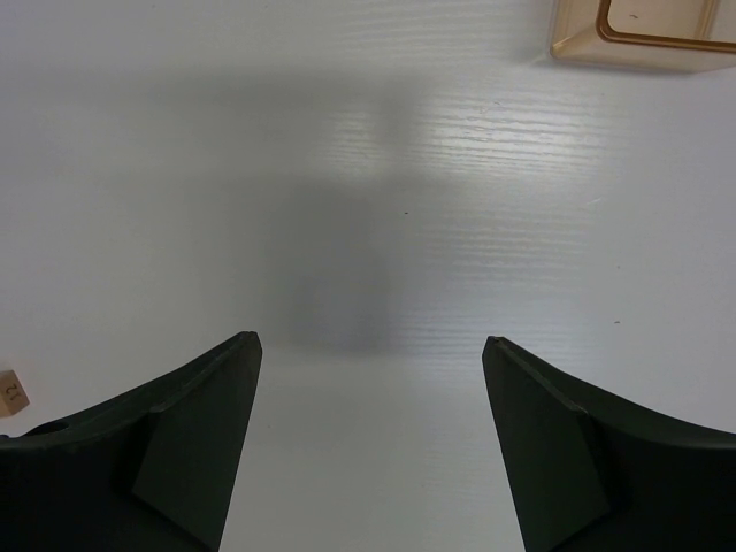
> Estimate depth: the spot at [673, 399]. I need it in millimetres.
262 mm
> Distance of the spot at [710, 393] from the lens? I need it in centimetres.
26.0 cm
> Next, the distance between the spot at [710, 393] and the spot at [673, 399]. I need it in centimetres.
2.1 cm
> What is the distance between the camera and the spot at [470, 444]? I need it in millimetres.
277 mm
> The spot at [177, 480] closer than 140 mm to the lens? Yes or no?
yes
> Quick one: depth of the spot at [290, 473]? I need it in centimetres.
28.9 cm
